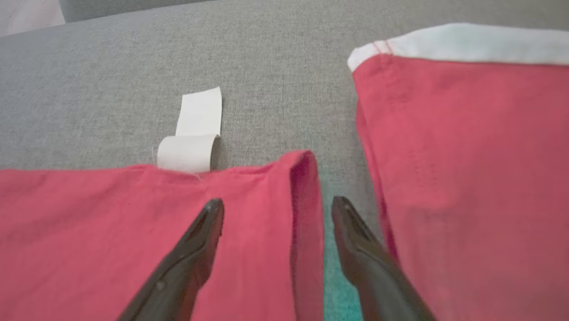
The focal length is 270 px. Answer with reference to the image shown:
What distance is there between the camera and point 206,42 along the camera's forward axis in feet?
0.635

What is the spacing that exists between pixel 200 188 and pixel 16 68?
0.708 ft

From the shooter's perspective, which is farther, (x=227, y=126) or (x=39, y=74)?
(x=39, y=74)

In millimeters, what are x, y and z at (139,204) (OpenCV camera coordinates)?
(-75, 22, 133)

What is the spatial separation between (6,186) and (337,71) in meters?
0.203

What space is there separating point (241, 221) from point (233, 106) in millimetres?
70

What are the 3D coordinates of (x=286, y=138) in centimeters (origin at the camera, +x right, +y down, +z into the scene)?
(0.1, -1.2, 14.4)

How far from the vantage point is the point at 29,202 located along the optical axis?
0.136 meters

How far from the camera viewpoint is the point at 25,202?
0.445 feet

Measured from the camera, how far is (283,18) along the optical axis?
0.670 ft

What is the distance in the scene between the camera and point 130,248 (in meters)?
0.122

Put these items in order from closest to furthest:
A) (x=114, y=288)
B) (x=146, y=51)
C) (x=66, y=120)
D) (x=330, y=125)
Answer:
(x=114, y=288), (x=330, y=125), (x=66, y=120), (x=146, y=51)

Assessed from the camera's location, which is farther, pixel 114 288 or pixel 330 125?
pixel 330 125

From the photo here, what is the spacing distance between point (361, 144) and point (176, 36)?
16.0cm

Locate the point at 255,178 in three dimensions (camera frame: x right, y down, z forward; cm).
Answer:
(-1.5, 0.9, 13.3)

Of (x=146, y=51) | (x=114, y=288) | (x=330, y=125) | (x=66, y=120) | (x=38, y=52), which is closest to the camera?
(x=114, y=288)

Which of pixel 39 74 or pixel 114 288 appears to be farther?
pixel 39 74

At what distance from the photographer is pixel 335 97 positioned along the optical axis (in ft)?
0.511

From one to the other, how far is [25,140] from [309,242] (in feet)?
0.626

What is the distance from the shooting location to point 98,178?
141 mm

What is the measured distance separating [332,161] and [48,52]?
0.254 m

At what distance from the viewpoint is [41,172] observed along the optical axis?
0.465 ft

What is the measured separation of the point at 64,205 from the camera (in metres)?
0.134
